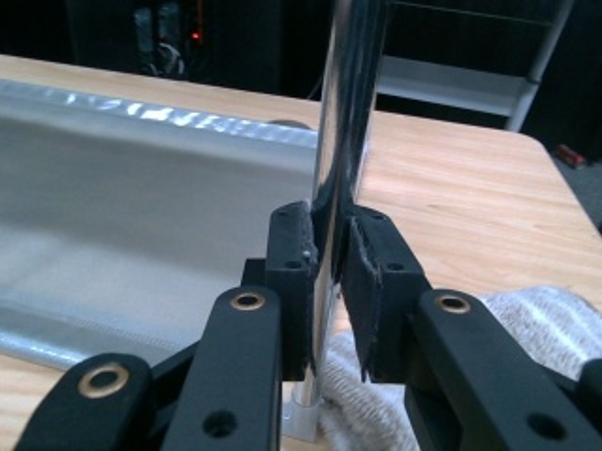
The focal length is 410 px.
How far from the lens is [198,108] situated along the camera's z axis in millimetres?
416

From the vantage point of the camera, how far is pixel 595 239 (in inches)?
11.43

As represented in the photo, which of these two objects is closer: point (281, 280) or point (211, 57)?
point (281, 280)

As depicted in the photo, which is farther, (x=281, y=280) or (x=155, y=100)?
(x=155, y=100)

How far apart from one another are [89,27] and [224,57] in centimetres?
52.2

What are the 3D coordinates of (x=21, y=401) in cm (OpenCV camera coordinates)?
(-11.5, 7.2, 16.4)

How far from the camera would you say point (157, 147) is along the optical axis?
341 mm

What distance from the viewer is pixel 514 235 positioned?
0.286 metres

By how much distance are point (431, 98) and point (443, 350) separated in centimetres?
168.1

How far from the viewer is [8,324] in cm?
19.2

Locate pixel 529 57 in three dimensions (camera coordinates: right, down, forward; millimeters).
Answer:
(840, -620, 1512)

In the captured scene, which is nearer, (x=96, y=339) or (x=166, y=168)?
(x=96, y=339)

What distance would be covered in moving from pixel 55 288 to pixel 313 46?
165.2 cm

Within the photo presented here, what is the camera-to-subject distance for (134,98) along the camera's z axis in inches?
16.49

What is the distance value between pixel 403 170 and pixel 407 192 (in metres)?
0.037

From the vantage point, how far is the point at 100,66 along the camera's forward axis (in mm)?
1366

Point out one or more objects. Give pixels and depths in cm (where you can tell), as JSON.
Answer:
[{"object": "towel", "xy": [544, 329]}, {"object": "upright post", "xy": [347, 113], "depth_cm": 7.5}]

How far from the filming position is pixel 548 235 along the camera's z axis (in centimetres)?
29.0
